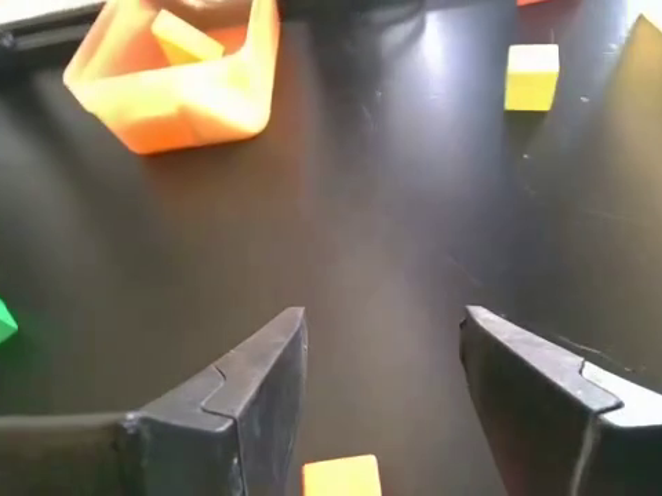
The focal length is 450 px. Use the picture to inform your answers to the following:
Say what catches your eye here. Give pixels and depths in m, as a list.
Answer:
- yellow-orange block [341, 476]: 0.175 m

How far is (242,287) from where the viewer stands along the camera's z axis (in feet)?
0.845

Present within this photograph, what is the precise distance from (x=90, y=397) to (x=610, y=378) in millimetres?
243

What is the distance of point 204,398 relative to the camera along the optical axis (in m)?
0.063

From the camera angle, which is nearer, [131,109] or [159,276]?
[159,276]

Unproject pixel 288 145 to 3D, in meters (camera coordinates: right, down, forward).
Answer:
(-0.030, -0.074, 0.323)

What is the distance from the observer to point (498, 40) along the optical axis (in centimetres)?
35.2

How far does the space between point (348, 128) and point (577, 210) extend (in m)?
0.160

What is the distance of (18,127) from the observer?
0.405 m

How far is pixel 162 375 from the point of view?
234 millimetres

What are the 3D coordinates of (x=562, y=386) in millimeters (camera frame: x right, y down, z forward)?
(34, 20, 65)

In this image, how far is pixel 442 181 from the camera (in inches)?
10.87

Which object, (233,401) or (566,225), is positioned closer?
(233,401)

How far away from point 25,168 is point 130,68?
117mm

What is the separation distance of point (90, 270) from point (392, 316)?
0.193 meters

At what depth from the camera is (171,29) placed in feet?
1.232

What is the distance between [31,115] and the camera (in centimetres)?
41.4

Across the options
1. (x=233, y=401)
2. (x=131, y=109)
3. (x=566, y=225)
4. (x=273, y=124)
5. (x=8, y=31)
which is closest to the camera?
(x=233, y=401)
